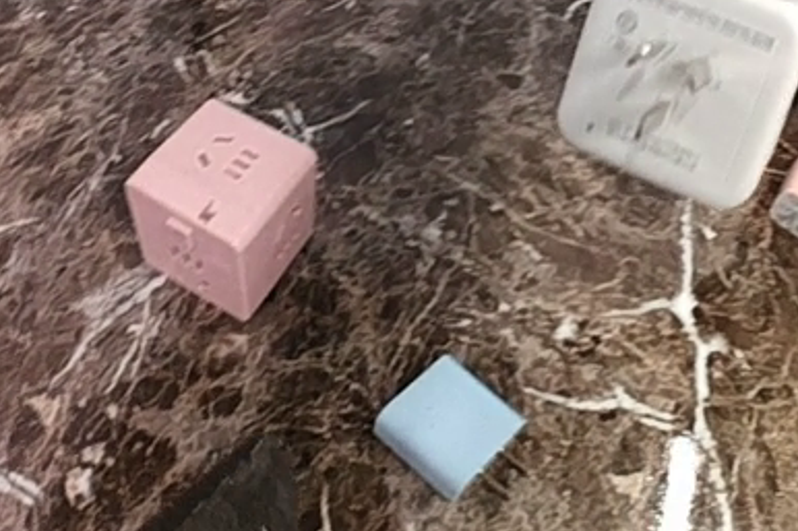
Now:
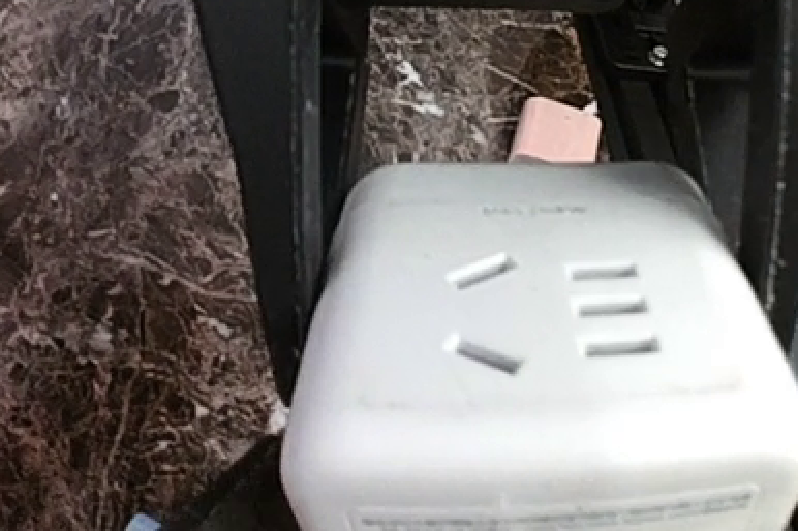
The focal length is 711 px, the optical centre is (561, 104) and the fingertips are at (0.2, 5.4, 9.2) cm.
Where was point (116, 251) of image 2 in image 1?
[457, 174]
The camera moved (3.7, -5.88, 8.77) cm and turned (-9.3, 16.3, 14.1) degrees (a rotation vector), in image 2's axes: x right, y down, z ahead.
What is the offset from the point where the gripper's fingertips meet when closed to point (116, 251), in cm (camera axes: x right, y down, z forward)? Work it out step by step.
In image 1: (457, 174)
Lens distortion: too large to triangulate
Depth ≈ 26.0 cm
Right of the camera ≈ -19.1 cm
Down from the camera ≈ 6.3 cm
From the fingertips = (right, down, depth) - fingertips = (-19.1, 6.3, 26.0) - (0.2, 5.4, 9.2) = (-19.3, 0.9, 16.8) cm
If I closed now, would that point be between the fingertips? no
